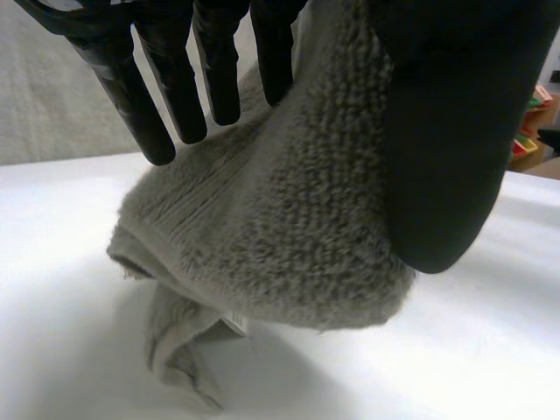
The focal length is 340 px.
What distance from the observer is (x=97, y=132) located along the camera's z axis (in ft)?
2.004

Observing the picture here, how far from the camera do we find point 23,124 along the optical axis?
0.537 metres

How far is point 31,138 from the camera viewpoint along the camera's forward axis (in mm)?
549

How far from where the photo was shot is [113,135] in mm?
630

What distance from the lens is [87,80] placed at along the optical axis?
0.578 m

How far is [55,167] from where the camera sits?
543 millimetres

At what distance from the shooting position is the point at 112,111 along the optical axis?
0.617 meters

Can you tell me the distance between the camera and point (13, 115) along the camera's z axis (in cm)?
52.6
